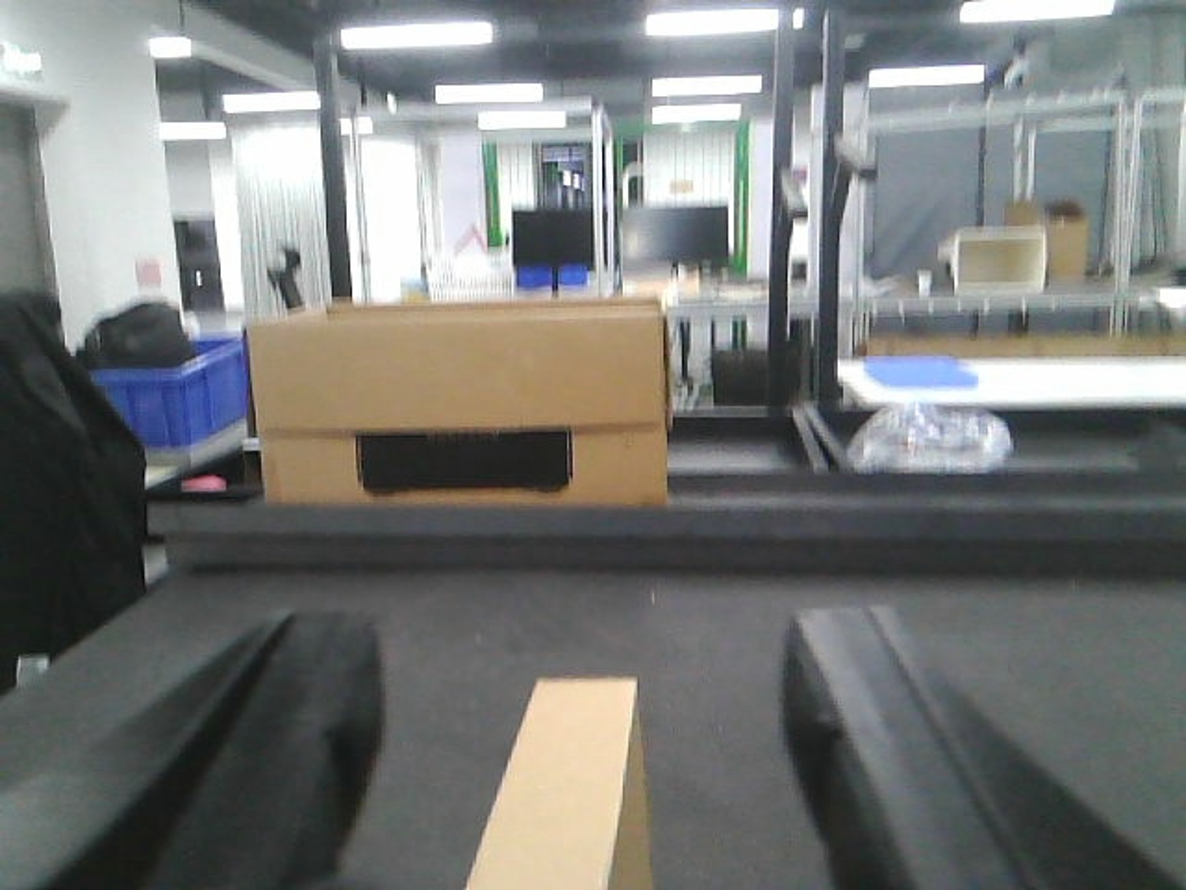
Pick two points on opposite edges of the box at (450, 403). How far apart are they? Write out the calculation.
True size ~ 44.9 cm
Edge pixels: (256, 403), (666, 403)
Size in the image = 666 - 256 = 410 px
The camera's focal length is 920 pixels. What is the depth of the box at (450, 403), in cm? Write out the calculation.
Distance from the camera = focal length * true size / size in the image = 920 * 44.9 / 410 = 100.8 cm
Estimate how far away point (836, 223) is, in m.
1.624
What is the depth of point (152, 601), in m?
0.986
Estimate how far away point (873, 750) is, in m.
0.077
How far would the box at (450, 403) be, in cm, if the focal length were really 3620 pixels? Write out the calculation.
Distance from the camera = focal length * true size / size in the image = 3620 * 44.9 / 410 = 396.4 cm
